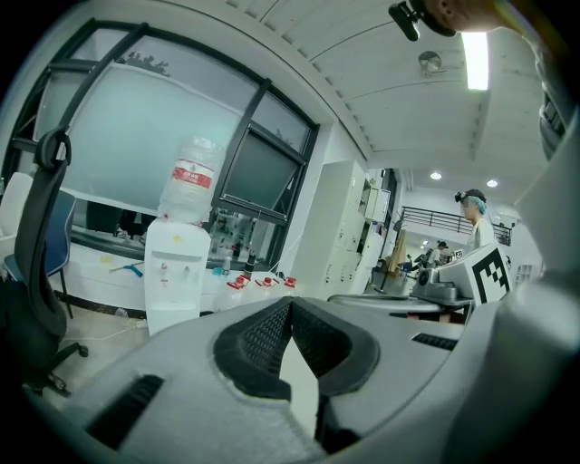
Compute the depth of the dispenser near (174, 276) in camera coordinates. 0.55 m
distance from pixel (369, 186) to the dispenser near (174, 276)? 2.07 m
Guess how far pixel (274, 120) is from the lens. 1.39 m
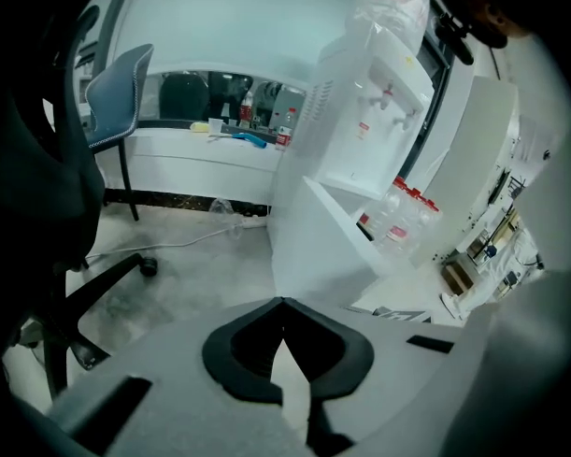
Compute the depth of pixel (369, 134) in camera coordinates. 0.31 m
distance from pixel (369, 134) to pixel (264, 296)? 0.61 m
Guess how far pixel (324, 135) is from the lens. 0.31 m
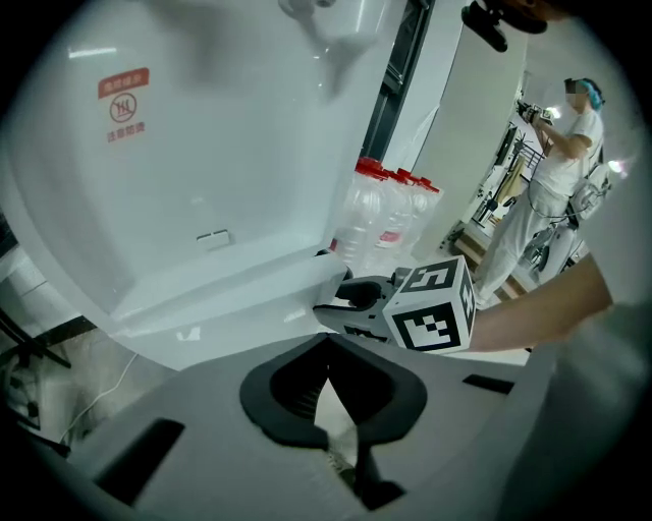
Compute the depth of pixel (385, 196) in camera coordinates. 0.47 m
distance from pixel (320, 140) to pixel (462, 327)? 0.21 m
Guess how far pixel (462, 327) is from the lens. 0.09 m
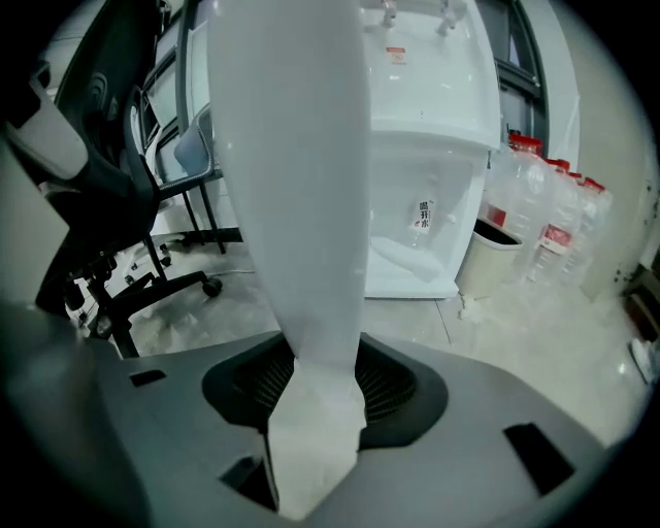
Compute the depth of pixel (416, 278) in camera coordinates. 0.40 m
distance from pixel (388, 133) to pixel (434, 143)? 0.09 m
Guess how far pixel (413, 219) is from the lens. 0.40 m
